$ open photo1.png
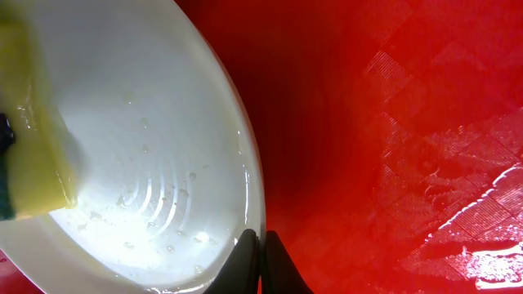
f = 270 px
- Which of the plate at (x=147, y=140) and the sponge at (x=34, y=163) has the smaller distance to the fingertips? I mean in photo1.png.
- The plate
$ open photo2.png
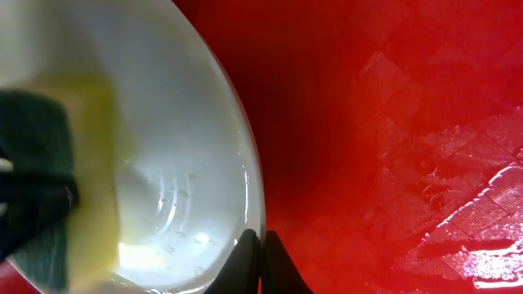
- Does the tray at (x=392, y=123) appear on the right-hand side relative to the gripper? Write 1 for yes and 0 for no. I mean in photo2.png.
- 1
